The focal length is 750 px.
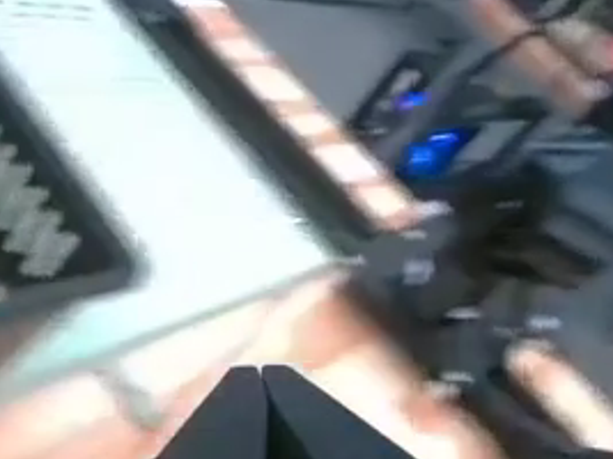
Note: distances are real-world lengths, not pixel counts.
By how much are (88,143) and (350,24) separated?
143.69 inches

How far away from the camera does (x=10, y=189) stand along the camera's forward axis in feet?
0.528

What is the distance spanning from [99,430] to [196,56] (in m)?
0.409

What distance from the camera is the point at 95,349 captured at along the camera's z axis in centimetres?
19.9

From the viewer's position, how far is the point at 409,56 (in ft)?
8.025

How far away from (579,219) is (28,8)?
0.341 meters

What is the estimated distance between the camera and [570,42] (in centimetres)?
177.4

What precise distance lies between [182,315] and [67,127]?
8.7 centimetres

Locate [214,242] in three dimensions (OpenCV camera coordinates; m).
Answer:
(-0.034, 0.005, 0.267)

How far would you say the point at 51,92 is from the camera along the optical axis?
272mm

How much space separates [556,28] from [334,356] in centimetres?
149.8

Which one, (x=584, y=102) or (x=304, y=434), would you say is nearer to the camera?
(x=304, y=434)

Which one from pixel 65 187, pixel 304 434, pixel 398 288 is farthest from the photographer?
pixel 398 288

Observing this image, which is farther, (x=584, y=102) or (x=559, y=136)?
(x=584, y=102)

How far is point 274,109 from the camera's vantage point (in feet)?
2.275

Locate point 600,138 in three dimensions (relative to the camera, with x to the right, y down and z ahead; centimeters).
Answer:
(17.7, -5.5, 49.0)

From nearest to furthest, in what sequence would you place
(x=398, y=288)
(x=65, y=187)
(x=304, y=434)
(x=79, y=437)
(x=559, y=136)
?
(x=304, y=434)
(x=65, y=187)
(x=79, y=437)
(x=559, y=136)
(x=398, y=288)

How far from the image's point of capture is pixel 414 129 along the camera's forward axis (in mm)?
1903

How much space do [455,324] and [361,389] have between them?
0.096 m

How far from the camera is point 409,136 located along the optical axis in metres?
1.909

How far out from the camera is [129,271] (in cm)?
14.5

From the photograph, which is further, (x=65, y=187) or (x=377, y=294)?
(x=377, y=294)

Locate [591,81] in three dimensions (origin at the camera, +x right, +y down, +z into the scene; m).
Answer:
(0.586, -0.308, 1.680)
